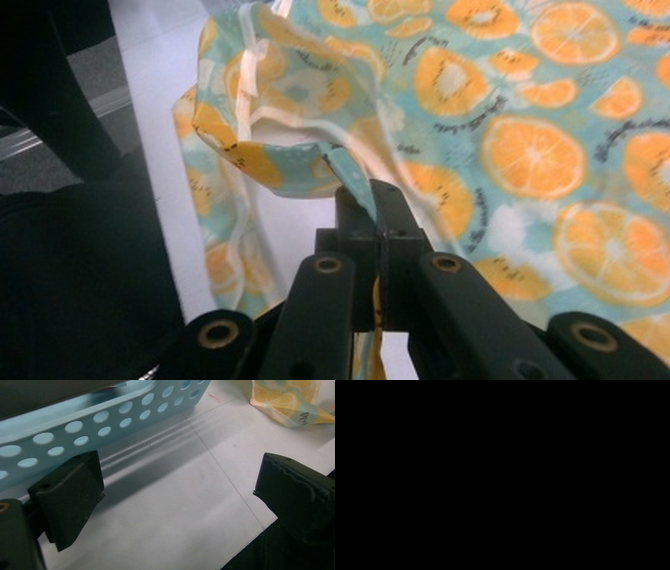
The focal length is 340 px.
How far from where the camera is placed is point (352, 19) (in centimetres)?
24.0

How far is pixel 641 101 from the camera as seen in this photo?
0.188m

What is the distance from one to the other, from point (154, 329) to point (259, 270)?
2.80 inches

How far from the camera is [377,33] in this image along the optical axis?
9.06 inches

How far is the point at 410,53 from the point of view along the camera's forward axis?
22.0 cm

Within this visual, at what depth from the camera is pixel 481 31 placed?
0.224m

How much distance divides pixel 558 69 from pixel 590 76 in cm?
1.7

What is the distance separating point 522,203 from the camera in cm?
17.0

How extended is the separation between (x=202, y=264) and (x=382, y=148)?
0.116 m

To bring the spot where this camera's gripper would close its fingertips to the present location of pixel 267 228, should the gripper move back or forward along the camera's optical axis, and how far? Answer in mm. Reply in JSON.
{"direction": "forward", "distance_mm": 70}

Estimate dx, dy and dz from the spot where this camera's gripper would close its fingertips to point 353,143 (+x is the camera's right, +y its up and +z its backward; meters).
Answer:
(0.002, 0.033, -0.085)

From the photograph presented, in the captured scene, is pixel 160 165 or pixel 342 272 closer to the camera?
pixel 342 272

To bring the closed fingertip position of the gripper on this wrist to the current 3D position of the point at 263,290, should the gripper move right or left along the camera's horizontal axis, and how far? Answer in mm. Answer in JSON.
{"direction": "left", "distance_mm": 43}

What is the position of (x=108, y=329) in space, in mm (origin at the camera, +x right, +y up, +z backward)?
(-121, -75, -182)

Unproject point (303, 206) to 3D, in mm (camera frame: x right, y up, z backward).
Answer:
(-16, -9, -186)

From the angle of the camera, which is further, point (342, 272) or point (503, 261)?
point (503, 261)

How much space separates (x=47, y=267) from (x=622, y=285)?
295mm

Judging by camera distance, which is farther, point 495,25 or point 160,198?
point 495,25

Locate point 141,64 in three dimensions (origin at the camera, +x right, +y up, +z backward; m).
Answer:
(-0.146, 0.095, -0.259)

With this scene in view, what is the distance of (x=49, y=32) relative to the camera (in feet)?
1.118

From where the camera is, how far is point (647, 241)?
156 millimetres

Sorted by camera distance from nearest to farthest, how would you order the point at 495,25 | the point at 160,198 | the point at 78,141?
the point at 160,198 → the point at 495,25 → the point at 78,141

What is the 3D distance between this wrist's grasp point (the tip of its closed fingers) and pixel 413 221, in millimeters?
27

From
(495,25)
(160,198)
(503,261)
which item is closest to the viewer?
(503,261)

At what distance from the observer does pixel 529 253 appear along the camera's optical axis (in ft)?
0.518

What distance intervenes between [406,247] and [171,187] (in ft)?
0.553

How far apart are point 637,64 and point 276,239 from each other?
231mm
